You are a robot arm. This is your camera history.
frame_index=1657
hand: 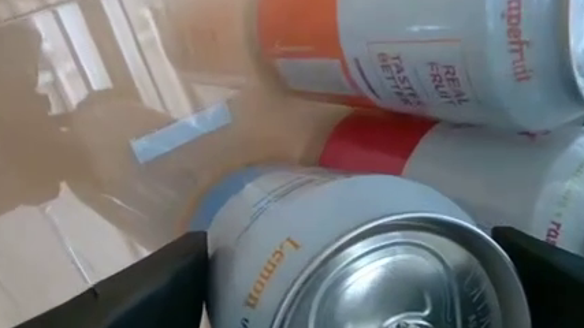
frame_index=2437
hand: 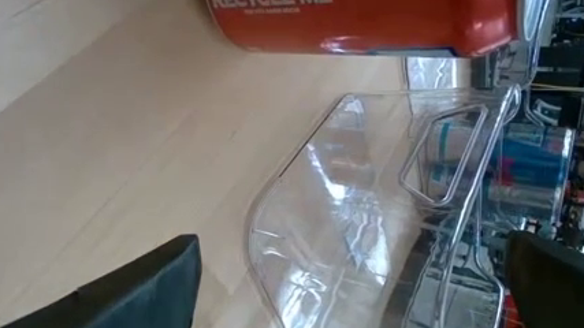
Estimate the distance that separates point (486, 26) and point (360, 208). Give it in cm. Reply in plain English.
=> Looks like 24.2 centimeters.
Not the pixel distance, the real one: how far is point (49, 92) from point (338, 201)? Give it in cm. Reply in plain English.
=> 22.6 centimeters
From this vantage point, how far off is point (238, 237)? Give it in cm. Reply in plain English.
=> Roughly 24.1 centimeters.
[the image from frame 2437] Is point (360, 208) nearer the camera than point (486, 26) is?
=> no
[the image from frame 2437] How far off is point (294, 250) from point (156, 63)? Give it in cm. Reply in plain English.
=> Around 15.6 centimeters, point to point.
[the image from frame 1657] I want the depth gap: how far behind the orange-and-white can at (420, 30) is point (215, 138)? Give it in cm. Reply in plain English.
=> My estimate is 6.9 centimeters.
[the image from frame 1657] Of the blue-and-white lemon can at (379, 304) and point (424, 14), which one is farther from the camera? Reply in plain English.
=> Point (424, 14) sits farther back.
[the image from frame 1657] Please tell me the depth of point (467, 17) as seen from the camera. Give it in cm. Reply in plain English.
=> Around 11.1 centimeters.
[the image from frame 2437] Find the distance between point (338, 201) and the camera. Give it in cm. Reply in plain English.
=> 33.6 centimeters.
